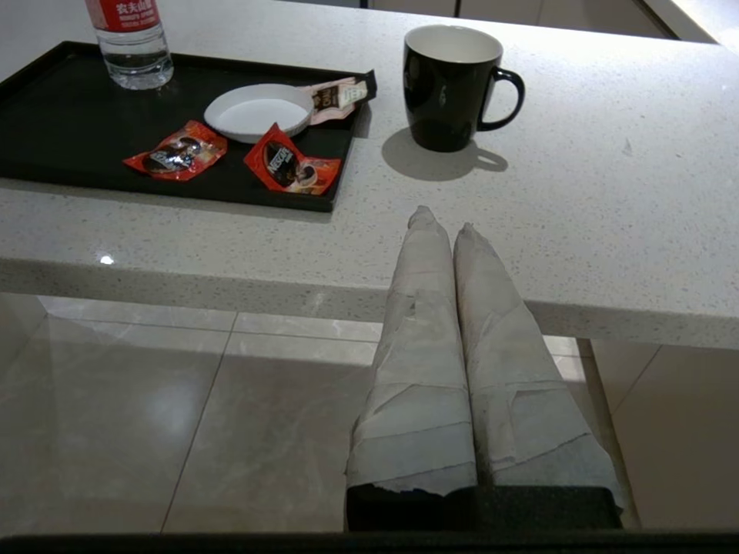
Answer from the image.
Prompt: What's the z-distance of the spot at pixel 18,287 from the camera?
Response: approx. 37.9cm

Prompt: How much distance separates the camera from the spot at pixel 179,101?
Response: approx. 52.5cm

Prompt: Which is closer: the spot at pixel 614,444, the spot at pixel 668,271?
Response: the spot at pixel 668,271

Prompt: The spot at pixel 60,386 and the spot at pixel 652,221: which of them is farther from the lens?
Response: the spot at pixel 60,386

